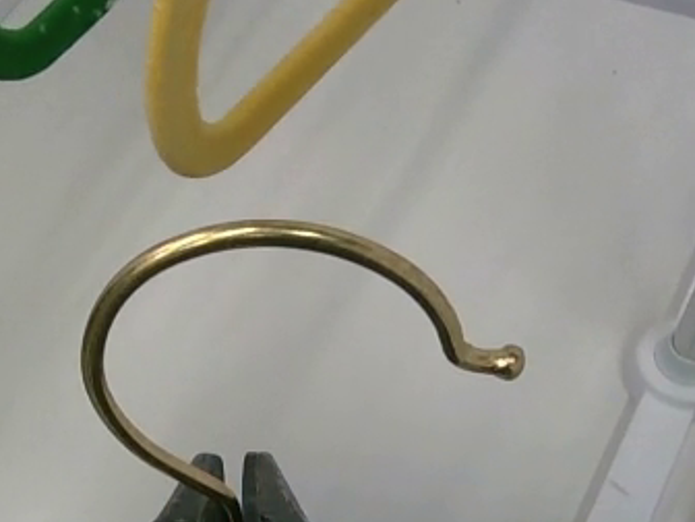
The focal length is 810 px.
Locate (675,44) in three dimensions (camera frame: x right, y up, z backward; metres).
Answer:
(0.244, 0.160, -0.661)

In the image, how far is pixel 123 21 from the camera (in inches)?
28.55

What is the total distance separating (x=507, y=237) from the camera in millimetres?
573

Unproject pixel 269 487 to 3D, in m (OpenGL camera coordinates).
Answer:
(-0.012, -0.034, -0.120)

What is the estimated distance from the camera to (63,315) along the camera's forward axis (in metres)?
0.558

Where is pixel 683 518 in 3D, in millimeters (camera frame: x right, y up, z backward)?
(188, -144, -460)

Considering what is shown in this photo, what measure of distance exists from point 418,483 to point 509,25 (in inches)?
15.26

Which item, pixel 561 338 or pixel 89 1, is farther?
pixel 561 338

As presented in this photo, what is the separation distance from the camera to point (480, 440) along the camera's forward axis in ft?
1.616

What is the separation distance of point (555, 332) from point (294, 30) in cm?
34.1

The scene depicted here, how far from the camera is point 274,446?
0.496 meters

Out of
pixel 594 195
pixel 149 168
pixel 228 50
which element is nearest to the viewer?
pixel 594 195

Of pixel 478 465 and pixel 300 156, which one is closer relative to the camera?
pixel 478 465

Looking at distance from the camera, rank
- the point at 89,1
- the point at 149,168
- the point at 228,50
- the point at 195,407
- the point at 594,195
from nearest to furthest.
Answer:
1. the point at 89,1
2. the point at 195,407
3. the point at 594,195
4. the point at 149,168
5. the point at 228,50

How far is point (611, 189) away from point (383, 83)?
7.52 inches

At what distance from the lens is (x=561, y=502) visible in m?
0.468

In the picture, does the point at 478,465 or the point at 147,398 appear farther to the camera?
the point at 147,398

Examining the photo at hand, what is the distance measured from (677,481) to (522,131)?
27.4 centimetres

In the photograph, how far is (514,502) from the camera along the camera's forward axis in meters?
0.470

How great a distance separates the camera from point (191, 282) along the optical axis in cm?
56.8

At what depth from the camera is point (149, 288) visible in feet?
1.861

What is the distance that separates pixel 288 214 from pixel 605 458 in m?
0.270

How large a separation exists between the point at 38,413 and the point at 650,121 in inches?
18.81
